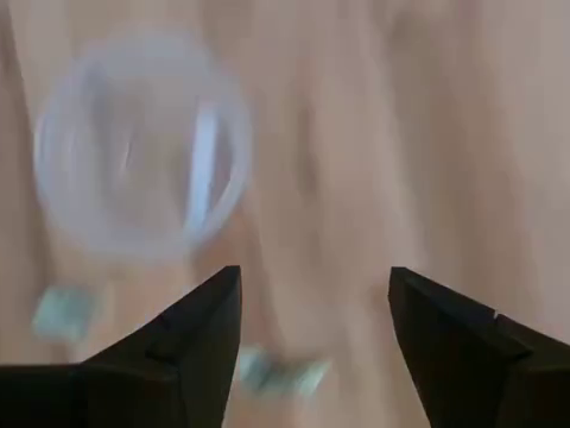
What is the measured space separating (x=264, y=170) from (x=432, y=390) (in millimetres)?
159

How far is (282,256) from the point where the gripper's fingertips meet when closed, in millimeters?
110

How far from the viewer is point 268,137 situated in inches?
8.70

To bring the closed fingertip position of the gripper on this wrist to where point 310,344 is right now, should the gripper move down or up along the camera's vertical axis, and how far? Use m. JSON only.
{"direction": "down", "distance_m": 0.054}

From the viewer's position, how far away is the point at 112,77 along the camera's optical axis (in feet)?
0.782

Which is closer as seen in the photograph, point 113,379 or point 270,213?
point 113,379

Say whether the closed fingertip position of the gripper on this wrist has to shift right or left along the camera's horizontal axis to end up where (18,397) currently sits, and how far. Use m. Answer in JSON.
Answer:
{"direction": "left", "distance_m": 0.035}

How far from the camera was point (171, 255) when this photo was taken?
230mm

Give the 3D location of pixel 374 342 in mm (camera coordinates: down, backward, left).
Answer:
(71, -209, -49)

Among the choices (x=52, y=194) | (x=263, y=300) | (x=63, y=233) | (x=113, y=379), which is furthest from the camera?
(x=63, y=233)

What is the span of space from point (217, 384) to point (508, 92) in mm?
204

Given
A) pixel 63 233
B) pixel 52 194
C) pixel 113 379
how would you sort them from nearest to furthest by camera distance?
pixel 113 379 < pixel 52 194 < pixel 63 233

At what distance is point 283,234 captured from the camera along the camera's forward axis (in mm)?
219

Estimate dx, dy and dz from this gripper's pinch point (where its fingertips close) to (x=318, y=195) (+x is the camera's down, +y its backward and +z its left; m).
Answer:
(-0.029, -0.107, -0.009)

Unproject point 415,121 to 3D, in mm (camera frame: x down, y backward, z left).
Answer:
(-50, -207, -70)

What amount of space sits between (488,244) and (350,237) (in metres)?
0.072

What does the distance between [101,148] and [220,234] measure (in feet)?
0.311

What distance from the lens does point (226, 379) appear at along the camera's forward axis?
8.8cm

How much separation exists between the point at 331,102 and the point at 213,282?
152 millimetres

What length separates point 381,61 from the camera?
21.1 cm

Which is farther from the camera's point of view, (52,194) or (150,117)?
(150,117)

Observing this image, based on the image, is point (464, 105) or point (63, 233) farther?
point (63, 233)

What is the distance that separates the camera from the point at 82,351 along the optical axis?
0.239 meters

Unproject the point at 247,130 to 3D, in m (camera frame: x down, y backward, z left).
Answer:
(-0.049, -0.223, 0.022)

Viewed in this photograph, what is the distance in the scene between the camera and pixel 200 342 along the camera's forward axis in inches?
2.64

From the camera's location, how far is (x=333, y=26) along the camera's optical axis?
21.6 centimetres

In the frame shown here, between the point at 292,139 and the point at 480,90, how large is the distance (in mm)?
103
